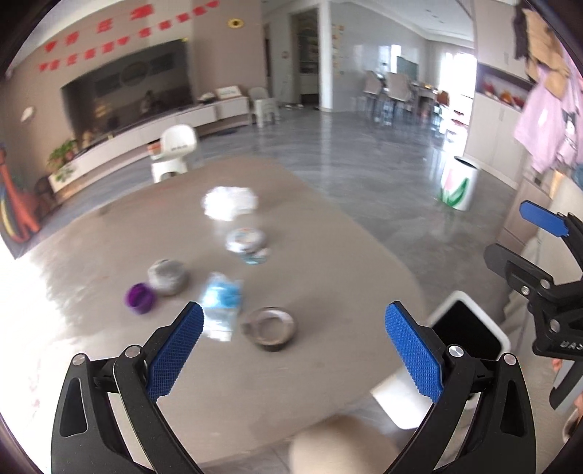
Query: Compared with the crushed bottle @ (220, 305), is the table @ (328, 233) closer to the camera? Return a boolean.
Result: False
Query: Compared with the white bin @ (470, 328), is the spot at pixel (136, 150) closer to the camera? Return a boolean.
Result: False
Query: Compared with the spot at pixel (449, 340), is the spot at pixel (282, 230) closer to the camera? Return a boolean.
Result: True
Query: Compared with the spot at pixel (456, 257), is the spot at pixel (197, 156) closer to the camera? Return a boolean.
Result: False
